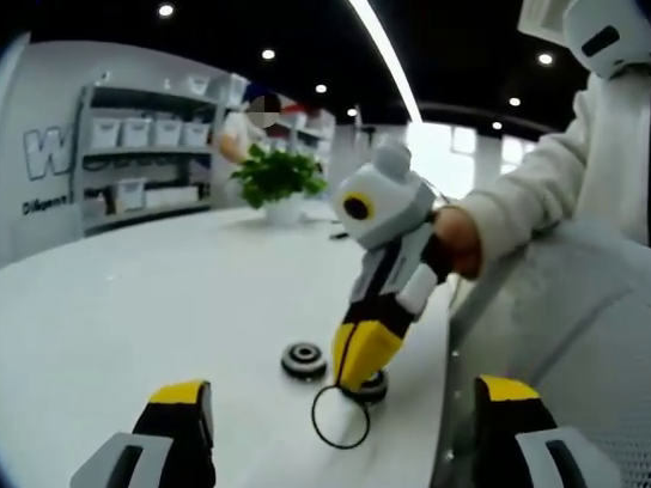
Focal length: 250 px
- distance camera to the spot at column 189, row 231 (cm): 80.8
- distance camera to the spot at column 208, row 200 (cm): 251.3
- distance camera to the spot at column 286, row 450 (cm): 13.3
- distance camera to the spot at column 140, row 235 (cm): 75.2
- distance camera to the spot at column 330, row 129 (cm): 433.5
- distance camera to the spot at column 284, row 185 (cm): 87.6
